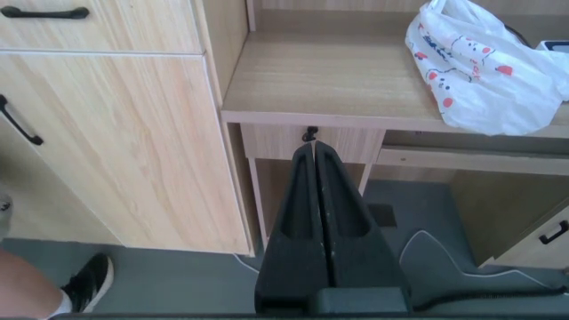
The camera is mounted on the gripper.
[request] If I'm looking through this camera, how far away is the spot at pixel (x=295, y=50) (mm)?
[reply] ~709 millimeters
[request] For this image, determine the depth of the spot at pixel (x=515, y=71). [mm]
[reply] ~478 millimeters
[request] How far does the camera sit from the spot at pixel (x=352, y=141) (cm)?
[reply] ~63.0 centimeters
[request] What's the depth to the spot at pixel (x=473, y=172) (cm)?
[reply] ~110.5 centimeters
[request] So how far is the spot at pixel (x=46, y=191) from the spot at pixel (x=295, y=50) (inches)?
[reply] ~30.9 inches
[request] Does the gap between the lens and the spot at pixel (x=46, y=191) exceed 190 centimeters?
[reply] No
